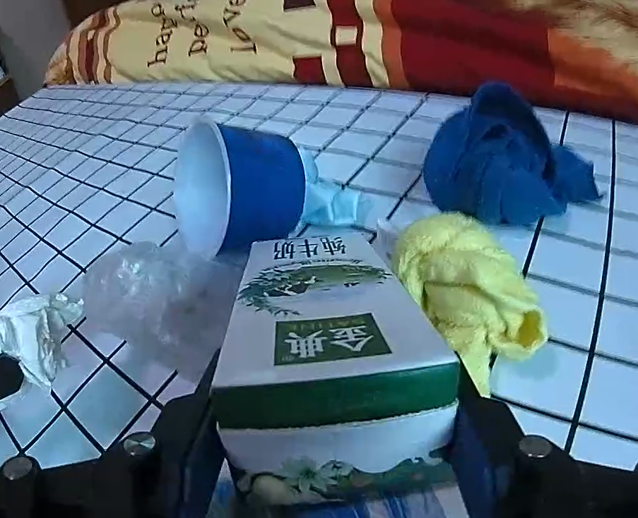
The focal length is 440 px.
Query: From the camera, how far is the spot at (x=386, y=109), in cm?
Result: 38.8 cm
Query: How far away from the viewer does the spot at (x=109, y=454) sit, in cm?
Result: 7.3 cm
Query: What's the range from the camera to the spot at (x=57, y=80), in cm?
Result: 83.0 cm
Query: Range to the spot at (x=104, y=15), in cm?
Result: 72.4 cm
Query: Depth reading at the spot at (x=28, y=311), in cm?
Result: 16.4 cm
